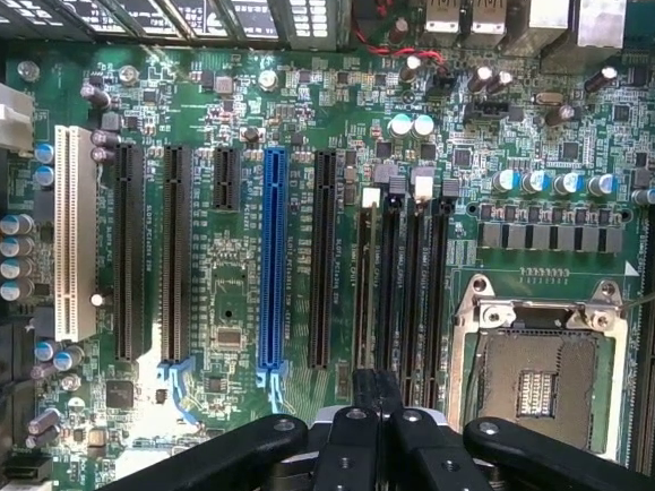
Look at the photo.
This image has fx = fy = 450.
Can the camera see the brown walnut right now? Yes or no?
no

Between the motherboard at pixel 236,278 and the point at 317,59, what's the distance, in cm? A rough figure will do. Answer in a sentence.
The actual distance between the motherboard at pixel 236,278 and the point at 317,59 is close to 10cm.

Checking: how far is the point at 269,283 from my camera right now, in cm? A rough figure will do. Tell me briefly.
The camera depth at the point at 269,283 is 18cm.

